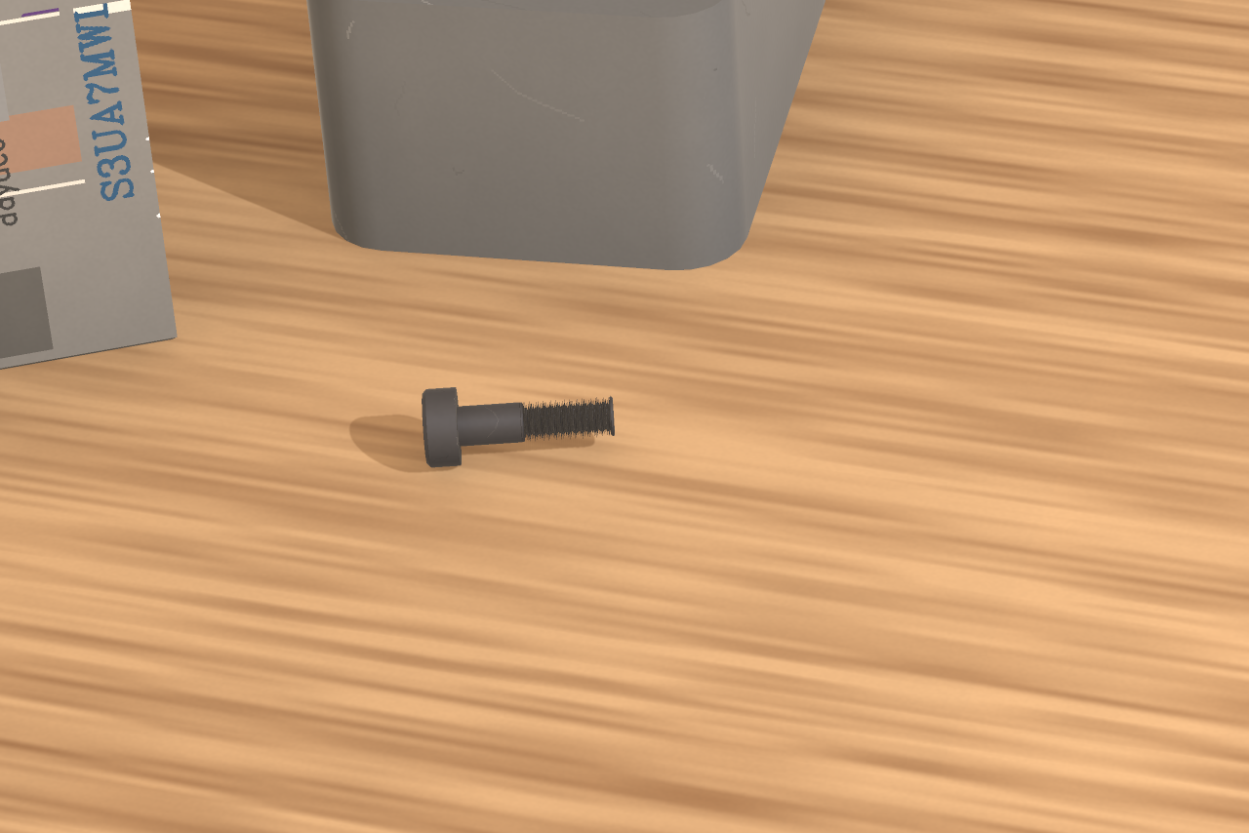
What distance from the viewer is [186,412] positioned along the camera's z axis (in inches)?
26.51

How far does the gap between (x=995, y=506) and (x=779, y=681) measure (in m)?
0.048

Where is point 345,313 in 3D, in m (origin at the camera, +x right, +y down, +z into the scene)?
(-0.042, -0.016, 0.692)

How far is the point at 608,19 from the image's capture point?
67.2cm

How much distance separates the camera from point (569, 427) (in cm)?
65.5

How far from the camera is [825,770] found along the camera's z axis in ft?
1.965

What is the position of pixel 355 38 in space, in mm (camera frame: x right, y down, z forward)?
(-40, -57, 683)

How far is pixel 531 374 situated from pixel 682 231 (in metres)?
0.035

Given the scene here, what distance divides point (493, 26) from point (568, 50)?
0.012m

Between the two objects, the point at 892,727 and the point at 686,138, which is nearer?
the point at 892,727

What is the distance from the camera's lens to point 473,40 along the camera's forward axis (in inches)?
26.72

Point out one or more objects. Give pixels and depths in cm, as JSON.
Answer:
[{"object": "bolt", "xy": [501, 423], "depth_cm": 65.4}]

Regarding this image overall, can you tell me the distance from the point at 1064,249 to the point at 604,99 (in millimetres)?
75

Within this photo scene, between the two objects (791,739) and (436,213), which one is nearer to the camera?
(791,739)

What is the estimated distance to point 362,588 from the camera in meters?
0.636

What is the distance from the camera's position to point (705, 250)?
69.5cm

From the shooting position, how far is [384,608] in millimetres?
632
